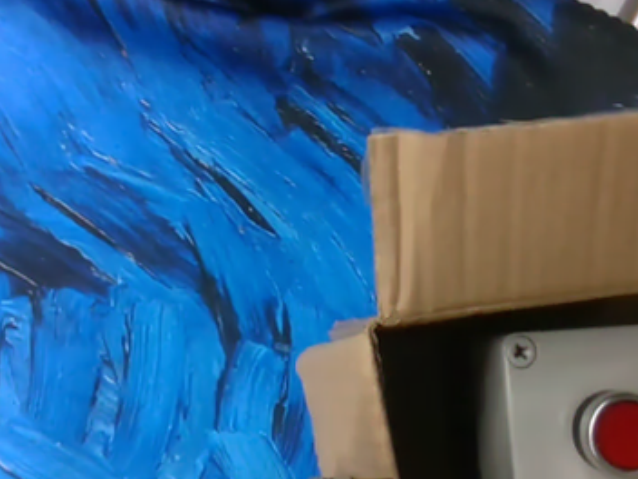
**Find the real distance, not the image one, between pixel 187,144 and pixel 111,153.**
35 mm

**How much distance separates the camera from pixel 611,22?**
399 mm

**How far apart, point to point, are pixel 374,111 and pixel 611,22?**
124 mm

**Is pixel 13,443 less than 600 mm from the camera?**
yes

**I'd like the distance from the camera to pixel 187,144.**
387 mm

